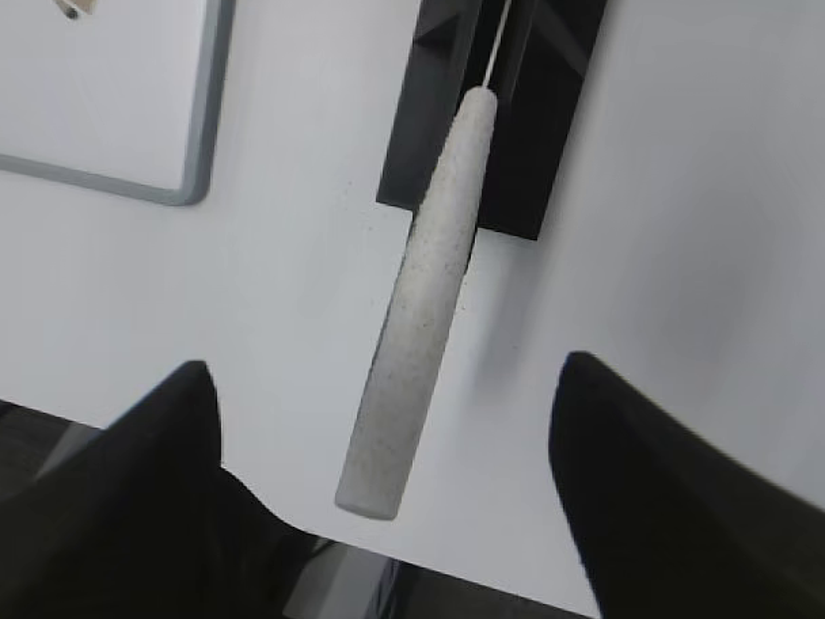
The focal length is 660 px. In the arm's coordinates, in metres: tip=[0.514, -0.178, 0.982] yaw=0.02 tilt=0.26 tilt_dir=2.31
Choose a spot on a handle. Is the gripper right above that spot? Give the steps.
Handle: at (417, 312)
Spot straight below the gripper: (421, 318)
Gap right in the image ~ -0.001 m
Gap up in the image ~ 0.001 m
Image right, in the arm's axes = (cos(yaw), sin(yaw)) = (cos(0.02), sin(0.02)) = (1.000, 0.020)
Image up, in the arm's axes = (-sin(yaw), cos(yaw)) = (-0.020, 1.000)
Move = gap right * image right + gap up * image up = -0.001 * (1.000, 0.020) + 0.001 * (-0.020, 1.000) = (-0.001, 0.001) m
Target = tip + move = (0.514, -0.178) + (-0.001, 0.001) = (0.513, -0.177) m
Distance to move = sqrt((-0.001)**2 + 0.001**2) = 0.001 m
Lined up (within 0.02 m)? 0.001 < 0.02, so yes
